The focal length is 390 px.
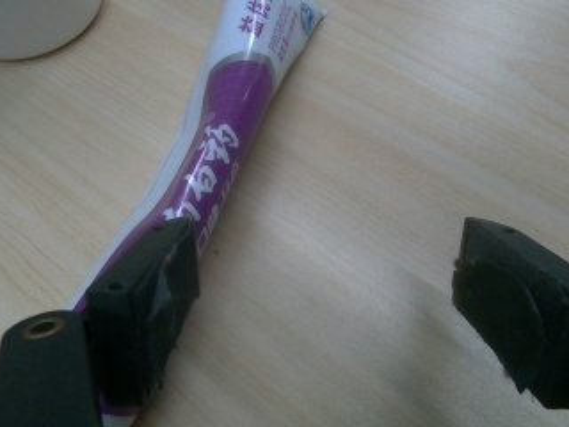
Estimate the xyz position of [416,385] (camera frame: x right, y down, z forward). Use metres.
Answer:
(0.039, 0.051, 0.113)

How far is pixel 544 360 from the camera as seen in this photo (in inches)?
2.65

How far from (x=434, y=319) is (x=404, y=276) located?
0.02 metres

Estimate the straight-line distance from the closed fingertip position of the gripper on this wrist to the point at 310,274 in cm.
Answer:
2.2

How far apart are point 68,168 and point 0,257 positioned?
40mm

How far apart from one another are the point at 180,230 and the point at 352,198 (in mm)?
76

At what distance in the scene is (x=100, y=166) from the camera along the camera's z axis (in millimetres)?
153

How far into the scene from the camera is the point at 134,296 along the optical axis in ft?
0.20

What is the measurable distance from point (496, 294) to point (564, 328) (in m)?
0.02

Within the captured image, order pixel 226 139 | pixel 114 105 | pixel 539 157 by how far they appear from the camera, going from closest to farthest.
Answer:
pixel 226 139
pixel 539 157
pixel 114 105

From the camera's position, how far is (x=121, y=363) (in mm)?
63

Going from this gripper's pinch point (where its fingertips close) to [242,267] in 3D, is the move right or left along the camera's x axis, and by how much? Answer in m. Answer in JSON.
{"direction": "left", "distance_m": 0.025}

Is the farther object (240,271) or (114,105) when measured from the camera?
(114,105)

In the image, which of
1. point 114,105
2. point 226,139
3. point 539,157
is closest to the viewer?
point 226,139

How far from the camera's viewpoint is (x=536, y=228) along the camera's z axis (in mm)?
131

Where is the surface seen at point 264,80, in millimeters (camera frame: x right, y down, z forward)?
(-7, -45, 130)

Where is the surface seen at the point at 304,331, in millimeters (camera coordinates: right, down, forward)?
(7, 37, 122)

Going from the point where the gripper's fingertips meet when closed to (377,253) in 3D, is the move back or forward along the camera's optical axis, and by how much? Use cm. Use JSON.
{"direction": "forward", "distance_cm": 1.9}

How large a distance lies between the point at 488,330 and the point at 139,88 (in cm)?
15.9

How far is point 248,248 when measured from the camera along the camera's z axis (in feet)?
0.44

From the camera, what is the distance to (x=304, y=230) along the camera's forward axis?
136 millimetres

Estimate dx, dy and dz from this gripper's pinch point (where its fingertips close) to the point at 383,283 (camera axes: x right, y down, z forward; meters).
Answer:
(0.022, 0.017, 0.014)

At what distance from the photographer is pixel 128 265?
68 millimetres

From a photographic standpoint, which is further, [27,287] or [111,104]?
[111,104]

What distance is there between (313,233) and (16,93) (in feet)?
0.48

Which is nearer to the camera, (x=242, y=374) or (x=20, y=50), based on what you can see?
(x=242, y=374)

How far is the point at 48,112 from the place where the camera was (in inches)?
6.57
